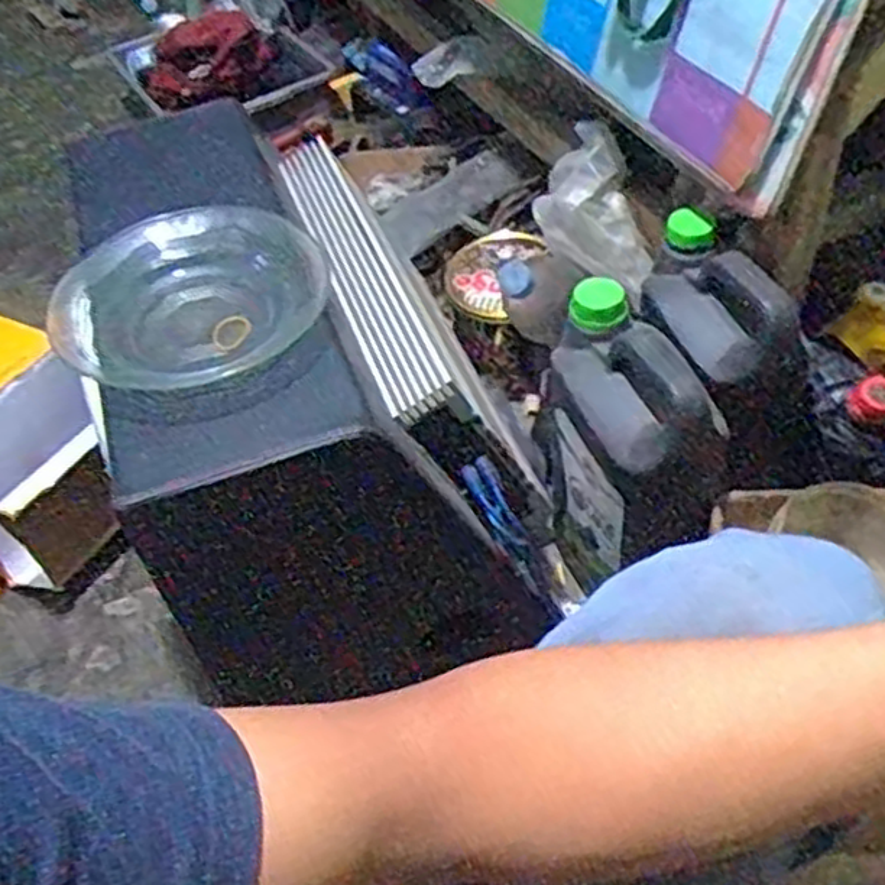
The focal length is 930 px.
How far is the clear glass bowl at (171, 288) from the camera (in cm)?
79.0
